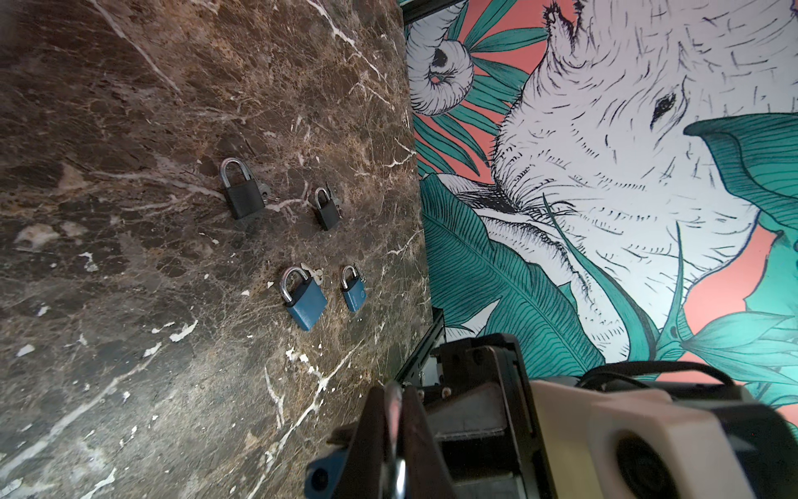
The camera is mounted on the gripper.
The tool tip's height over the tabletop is 8.2 inches.
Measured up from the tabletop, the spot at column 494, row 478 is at 9.2 inches.
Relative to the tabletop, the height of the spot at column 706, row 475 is 11.4 inches.
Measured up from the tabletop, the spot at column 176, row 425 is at 0.0 inches.
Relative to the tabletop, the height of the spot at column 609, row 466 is 10.7 inches.
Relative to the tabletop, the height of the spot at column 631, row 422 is 10.9 inches.
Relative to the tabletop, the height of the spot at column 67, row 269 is 0.0 inches.
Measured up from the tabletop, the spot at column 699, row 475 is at 11.4 inches.
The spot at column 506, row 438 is 9.3 inches above the tabletop.
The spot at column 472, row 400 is 8.8 inches above the tabletop.
